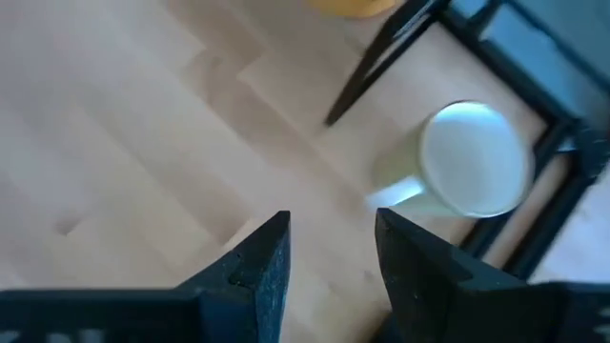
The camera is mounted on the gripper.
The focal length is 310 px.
The gripper backs away from the mug located at (x=454, y=171) by moving to the left.
In image terms, to be aligned with the gripper, the white handle located at (x=388, y=196) must travel to the left.
